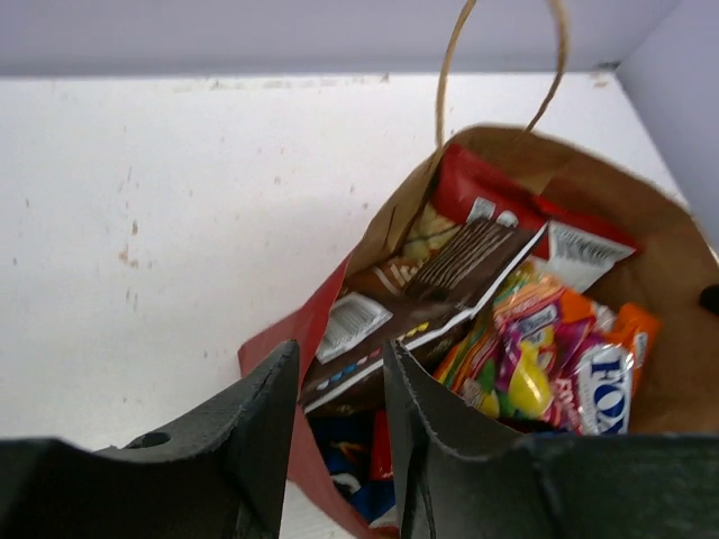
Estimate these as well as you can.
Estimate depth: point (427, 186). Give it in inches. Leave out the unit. 10
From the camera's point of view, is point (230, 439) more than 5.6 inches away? No
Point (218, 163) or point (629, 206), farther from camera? point (218, 163)
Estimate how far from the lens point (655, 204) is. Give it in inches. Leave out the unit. 11
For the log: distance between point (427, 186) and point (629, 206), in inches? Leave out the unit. 6
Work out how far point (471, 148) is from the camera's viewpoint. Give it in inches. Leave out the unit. 11
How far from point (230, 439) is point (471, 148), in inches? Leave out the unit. 9
